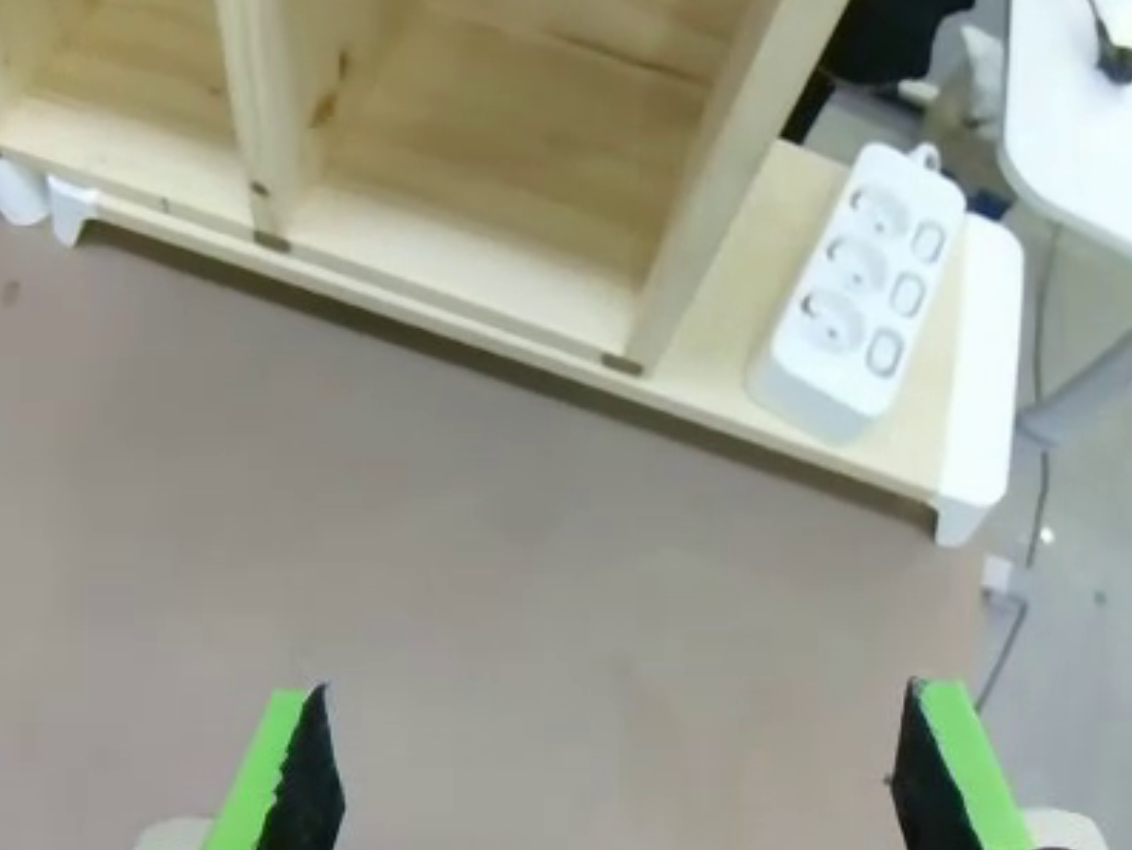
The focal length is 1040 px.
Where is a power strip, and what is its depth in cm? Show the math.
Location: (862, 289)
Opposite edges: (807, 258), (924, 317)
Size in pixels = sqrt((924 - 807)^2 + (317 - 258)^2) = 131 px
Actual size: about 7.0 cm
Depth = focal length * actual size / size in pixels = 1040 * 7.0 / 131 = 55.6 cm
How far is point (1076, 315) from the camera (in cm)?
182.4
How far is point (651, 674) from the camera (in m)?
0.52
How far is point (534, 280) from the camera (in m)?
0.52
